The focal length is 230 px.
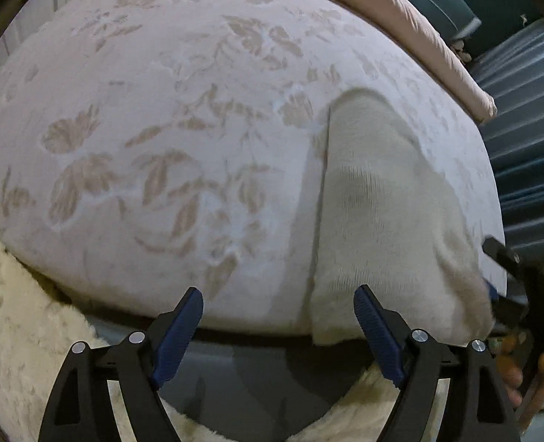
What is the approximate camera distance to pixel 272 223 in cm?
19.9

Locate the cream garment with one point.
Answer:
(381, 223)

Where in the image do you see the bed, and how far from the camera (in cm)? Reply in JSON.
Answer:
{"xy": [167, 130], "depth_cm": 17.5}

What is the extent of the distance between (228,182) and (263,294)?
0.329 ft

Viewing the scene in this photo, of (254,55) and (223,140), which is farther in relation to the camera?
(254,55)

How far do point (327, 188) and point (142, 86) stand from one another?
220 millimetres

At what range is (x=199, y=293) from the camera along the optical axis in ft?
0.358

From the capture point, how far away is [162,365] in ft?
0.199

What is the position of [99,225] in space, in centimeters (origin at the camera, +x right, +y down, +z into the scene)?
(-13.5, 0.2, 13.9)

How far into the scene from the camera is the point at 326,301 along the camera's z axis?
16.8 centimetres

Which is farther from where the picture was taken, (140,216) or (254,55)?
(254,55)

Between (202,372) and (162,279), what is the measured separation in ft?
0.290

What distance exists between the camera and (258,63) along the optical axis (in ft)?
0.780

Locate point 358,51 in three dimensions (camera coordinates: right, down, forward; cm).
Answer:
(18.2, -36.9, 35.5)

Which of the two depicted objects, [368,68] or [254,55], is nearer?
[254,55]

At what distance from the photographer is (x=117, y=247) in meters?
0.143

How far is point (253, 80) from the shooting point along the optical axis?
0.227 m

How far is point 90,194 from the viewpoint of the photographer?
139 millimetres

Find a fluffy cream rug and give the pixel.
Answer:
[20, 333]

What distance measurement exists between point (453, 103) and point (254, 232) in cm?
106.5
